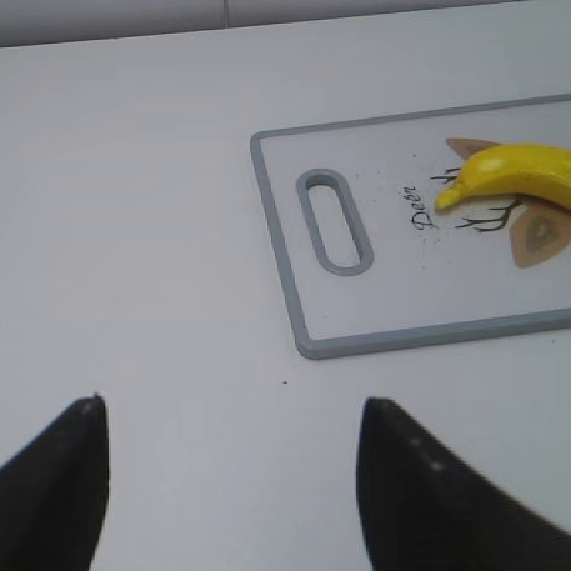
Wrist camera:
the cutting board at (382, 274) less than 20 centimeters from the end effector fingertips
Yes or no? no
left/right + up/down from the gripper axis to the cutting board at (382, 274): 10.9 centimeters to the right, then 7.2 centimeters down
